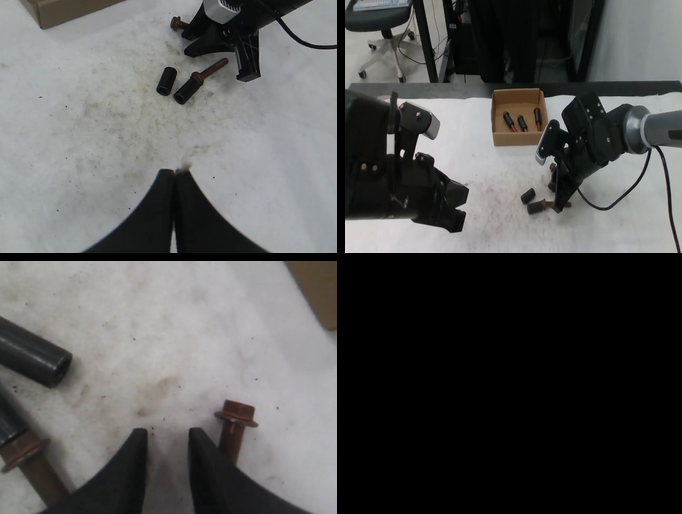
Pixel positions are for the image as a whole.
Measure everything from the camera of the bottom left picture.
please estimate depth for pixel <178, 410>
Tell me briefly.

From the viewpoint of this photo, pixel <178, 410> is 0.127 m away.

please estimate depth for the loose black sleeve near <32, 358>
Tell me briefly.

From the viewpoint of this photo, the loose black sleeve near <32, 358> is 0.103 m away.

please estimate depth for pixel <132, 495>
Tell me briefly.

From the viewpoint of this photo, pixel <132, 495> is 0.078 m away.

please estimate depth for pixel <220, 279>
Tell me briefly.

From the viewpoint of this photo, pixel <220, 279> is 0.134 m away.

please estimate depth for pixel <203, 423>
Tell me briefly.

From the viewpoint of this photo, pixel <203, 423> is 0.128 m away.

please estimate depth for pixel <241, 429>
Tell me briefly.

From the viewpoint of this photo, pixel <241, 429> is 0.121 m away.

